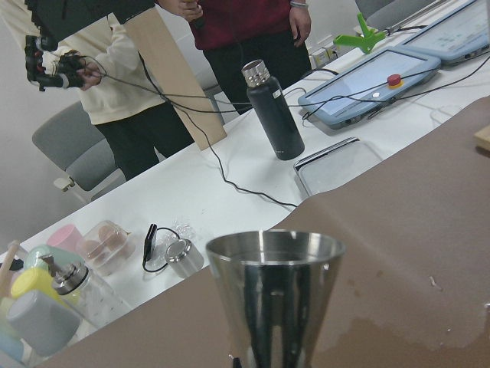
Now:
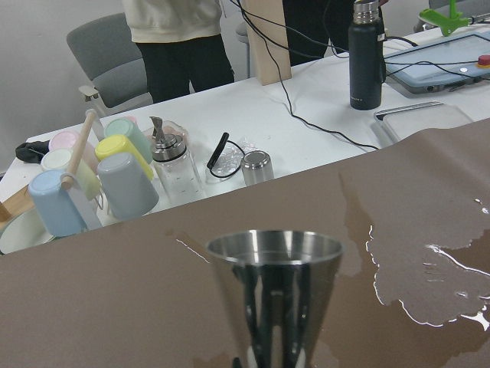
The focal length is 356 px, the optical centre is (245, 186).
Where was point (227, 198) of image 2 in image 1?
[129, 318]
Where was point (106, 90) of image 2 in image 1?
[81, 176]
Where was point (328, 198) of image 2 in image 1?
[215, 302]
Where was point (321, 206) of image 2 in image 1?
[208, 314]
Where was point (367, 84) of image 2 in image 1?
[281, 137]
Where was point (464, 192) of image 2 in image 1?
[338, 270]
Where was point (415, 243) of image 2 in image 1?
hidden
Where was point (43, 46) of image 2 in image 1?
[16, 149]
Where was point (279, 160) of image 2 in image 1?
[210, 237]
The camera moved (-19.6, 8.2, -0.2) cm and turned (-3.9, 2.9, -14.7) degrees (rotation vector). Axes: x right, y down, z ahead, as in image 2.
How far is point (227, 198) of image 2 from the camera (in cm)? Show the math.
Match in image 1: (129, 318)
Lens distortion: small
Without the rotation = (129, 318) rotated by (3.9, -2.9, 14.7) degrees = (85, 258)
Parallax in x = 85 - 227 = -142 px
Pixels from centre = 85 - 245 = -160 px
Depth = (focal length · move right - pixels from centre · move ahead) / parallax = (356 · (-19.6) - (-160) · (-0.2)) / (-142) = (-6977.6 - 32) / (-142) = -7009.6 / (-142) = 49.4 cm
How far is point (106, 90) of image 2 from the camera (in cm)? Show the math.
Match in image 1: (81, 176)
Lens distortion: small
Without the rotation = (81, 176) rotated by (3.9, -2.9, 14.7) degrees = (69, 106)
Parallax in x = 69 - 106 = -37 px
Pixels from centre = 69 - 245 = -176 px
Depth = (focal length · move right - pixels from centre · move ahead) / parallax = (356 · (-19.6) - (-176) · (-0.2)) / (-37) = (-6977.6 - 35.2) / (-37) = -7012.8 / (-37) = 189.5 cm
